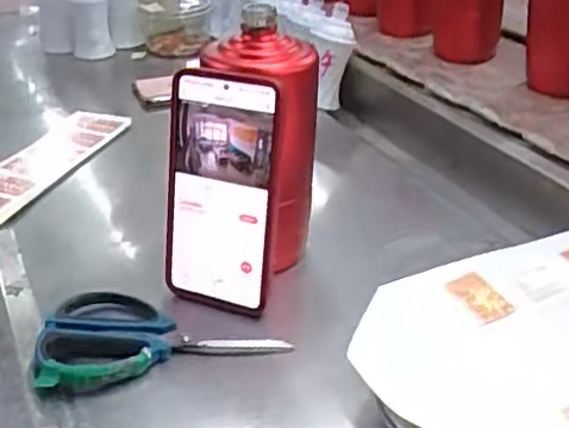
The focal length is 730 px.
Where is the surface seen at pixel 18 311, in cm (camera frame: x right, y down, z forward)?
(-19.7, 7.3, 53.2)

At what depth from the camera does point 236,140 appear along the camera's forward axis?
1.609 ft

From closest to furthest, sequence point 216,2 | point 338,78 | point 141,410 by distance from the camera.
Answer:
point 141,410 → point 338,78 → point 216,2

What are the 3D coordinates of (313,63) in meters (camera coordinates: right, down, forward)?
(0.021, -0.107, 0.518)

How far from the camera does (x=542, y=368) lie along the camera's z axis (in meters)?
0.46

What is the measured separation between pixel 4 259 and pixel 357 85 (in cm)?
51.6

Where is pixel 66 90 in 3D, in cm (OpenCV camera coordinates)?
(-32.2, -18.2, 104.8)

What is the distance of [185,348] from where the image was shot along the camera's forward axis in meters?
0.49

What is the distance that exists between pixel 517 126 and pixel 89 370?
1.637 ft

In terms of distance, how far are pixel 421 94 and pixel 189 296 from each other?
0.43 metres

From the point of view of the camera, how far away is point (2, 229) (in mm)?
616

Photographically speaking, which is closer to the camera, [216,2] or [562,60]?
[562,60]

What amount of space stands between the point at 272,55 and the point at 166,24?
2.039ft

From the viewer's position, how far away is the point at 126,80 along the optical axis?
42.75 inches

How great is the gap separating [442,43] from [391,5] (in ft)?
0.32

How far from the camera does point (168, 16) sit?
41.92 inches

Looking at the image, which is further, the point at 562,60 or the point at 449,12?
the point at 449,12

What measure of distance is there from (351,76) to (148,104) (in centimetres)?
26.0

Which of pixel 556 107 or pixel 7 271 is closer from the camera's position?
pixel 7 271

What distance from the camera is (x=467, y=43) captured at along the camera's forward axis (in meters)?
0.96

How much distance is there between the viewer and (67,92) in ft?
3.45

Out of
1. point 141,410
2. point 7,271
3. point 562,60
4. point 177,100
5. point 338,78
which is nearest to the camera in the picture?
point 141,410

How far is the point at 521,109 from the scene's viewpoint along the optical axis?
0.80m
